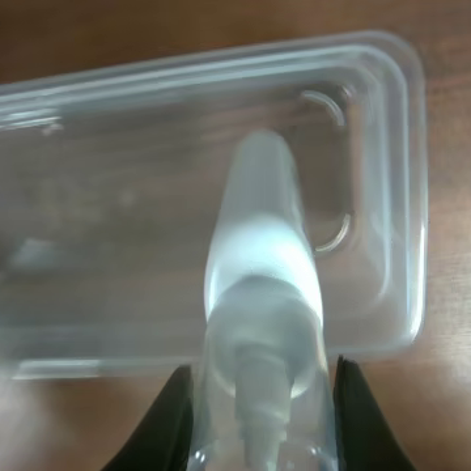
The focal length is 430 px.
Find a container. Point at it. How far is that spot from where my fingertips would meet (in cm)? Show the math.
Where the fingertips would meet: at (237, 389), depth ≈ 9.5 cm
Container: at (28, 191), depth ≈ 29.5 cm
Forward = object depth − fingertip depth = 29.5 − 9.5 = 20.0 cm
Right of the fingertips ≈ -14.6 cm
Down from the fingertips ≈ -6.4 cm
Total distance = √(forward² + right² + down²) = √(20.0² + (-14.6)² + (-6.4)²) = 25.6 cm
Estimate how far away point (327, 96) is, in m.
0.254
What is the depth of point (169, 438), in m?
0.063
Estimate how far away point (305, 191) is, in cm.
27.2
